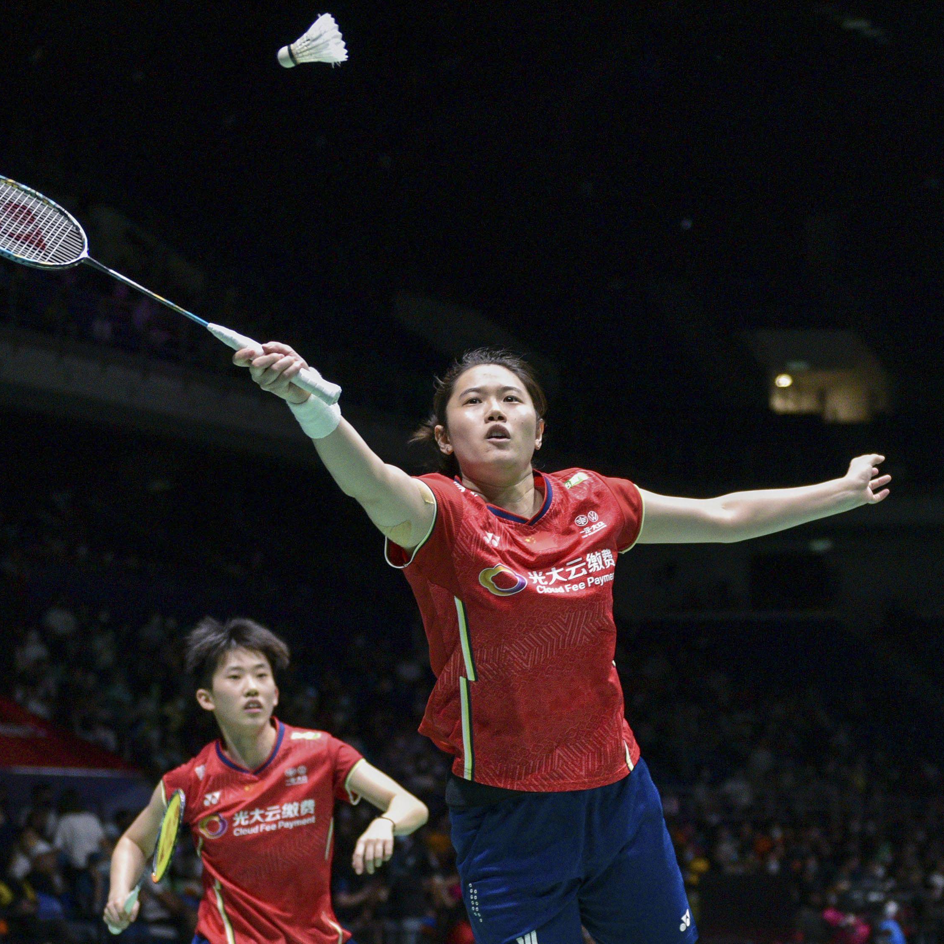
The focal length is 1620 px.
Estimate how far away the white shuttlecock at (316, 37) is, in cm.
479.7
